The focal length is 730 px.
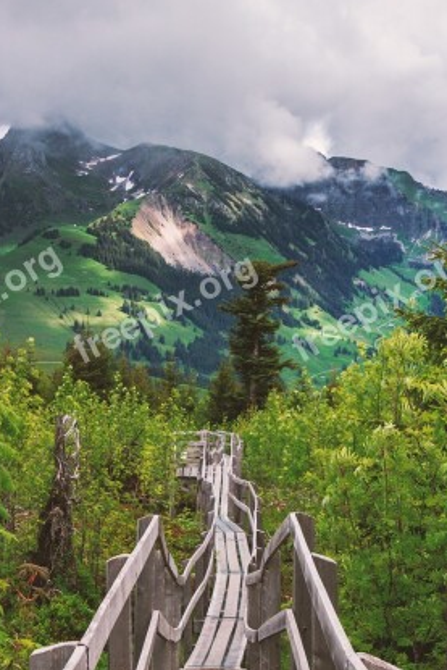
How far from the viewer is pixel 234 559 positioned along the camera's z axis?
17124mm

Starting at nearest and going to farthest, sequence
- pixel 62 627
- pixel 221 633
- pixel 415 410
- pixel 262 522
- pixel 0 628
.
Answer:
pixel 0 628, pixel 415 410, pixel 221 633, pixel 62 627, pixel 262 522

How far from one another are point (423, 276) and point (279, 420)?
9372mm

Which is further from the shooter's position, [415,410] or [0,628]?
[415,410]

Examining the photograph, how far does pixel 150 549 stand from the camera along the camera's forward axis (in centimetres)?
495

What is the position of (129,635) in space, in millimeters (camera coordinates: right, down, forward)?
(-520, 1669, 3959)

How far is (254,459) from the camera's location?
2637 cm

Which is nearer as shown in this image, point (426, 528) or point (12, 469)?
point (426, 528)

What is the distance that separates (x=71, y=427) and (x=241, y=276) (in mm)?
30833

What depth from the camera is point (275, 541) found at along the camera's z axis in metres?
6.08

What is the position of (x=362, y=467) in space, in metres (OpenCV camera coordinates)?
(1.26, 1.21, 6.60)

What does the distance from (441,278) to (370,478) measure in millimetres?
6693

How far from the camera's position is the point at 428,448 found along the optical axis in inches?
257

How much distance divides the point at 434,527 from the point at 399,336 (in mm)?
1875

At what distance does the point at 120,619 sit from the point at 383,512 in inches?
138

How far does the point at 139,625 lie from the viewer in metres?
4.75

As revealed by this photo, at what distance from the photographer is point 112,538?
1715 cm

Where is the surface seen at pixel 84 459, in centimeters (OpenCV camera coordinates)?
(-331, 297, 1713)

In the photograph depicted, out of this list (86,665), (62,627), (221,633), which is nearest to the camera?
(86,665)

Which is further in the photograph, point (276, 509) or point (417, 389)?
point (276, 509)

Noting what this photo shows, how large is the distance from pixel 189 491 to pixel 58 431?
49.1 feet

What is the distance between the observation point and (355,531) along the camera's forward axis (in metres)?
7.07

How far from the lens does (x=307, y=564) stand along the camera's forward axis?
4.04m
